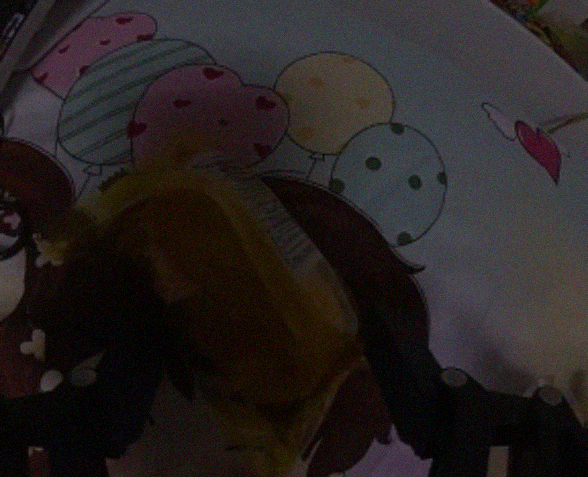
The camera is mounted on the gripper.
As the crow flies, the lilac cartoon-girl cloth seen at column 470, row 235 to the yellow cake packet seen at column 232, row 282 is 0.124 meters.
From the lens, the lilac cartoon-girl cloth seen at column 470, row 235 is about 0.162 meters away.
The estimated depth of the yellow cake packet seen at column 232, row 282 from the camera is 0.097 meters.
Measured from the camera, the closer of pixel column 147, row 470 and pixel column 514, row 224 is pixel column 147, row 470.
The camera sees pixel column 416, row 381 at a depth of 0.078 meters.
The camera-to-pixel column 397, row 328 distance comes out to 0.097 meters.
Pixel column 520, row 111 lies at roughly 0.207 meters from the camera.
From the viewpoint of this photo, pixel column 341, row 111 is 0.159 meters away.
